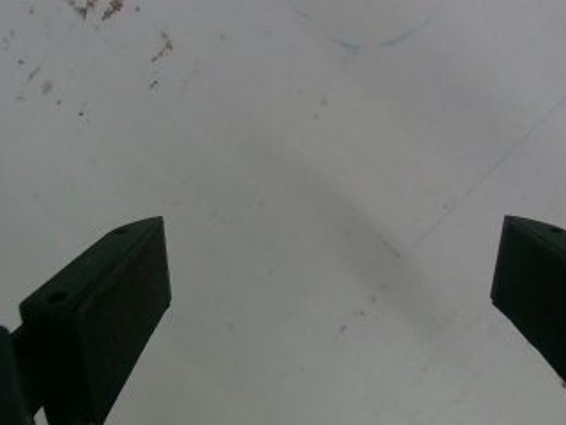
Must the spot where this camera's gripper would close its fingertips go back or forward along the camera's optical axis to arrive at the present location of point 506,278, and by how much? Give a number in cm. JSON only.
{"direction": "back", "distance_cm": 2.0}

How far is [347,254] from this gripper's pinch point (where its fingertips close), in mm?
77

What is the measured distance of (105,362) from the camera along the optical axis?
7.0 centimetres

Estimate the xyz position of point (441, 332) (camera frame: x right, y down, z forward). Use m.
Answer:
(0.076, 0.057, 0.180)

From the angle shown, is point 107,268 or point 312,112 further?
point 312,112

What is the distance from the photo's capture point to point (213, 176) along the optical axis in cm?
19.3

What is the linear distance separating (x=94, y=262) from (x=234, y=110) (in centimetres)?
13.0

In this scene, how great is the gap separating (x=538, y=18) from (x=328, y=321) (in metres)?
0.171

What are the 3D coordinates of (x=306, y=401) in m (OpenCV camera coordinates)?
(0.012, 0.094, 0.190)

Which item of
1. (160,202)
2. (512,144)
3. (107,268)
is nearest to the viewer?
(107,268)

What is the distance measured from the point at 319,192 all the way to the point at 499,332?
0.107m

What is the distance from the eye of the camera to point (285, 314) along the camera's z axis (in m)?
0.191

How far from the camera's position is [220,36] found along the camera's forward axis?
19.0 centimetres

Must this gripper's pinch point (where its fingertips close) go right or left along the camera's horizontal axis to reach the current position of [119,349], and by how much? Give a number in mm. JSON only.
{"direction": "left", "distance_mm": 44}

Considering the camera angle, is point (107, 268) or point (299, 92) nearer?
point (107, 268)

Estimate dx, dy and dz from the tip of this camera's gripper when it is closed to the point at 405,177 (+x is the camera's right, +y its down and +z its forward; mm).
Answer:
(46, -23, 68)

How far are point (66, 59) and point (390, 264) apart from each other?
194mm

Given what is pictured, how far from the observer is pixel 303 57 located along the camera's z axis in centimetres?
18.5

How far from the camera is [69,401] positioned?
6.6 centimetres

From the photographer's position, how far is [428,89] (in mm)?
178

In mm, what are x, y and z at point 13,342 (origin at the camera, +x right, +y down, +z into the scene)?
(-43, 21, 63)

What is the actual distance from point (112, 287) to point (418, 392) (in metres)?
0.164

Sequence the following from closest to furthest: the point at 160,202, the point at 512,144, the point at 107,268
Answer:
the point at 107,268, the point at 512,144, the point at 160,202

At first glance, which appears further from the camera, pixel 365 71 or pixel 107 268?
pixel 365 71

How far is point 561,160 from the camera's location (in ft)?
0.559

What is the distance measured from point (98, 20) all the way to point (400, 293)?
8.00 inches

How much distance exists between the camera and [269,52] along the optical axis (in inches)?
7.37
